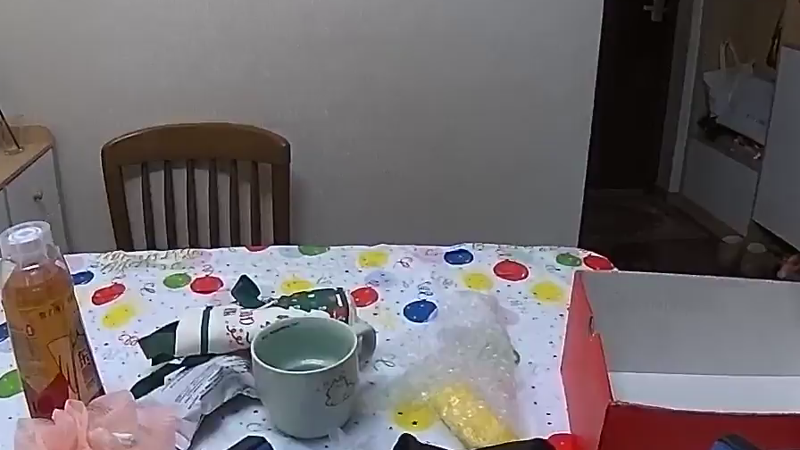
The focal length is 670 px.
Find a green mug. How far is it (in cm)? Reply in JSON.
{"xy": [304, 376], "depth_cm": 48.7}
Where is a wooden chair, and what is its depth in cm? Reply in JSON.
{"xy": [196, 145], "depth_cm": 133.6}
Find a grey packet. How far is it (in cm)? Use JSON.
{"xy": [206, 398], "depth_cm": 50.8}
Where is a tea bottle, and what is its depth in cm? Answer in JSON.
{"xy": [45, 322], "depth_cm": 42.6}
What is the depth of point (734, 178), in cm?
295.4
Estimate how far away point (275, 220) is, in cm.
139.2
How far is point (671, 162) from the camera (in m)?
3.392
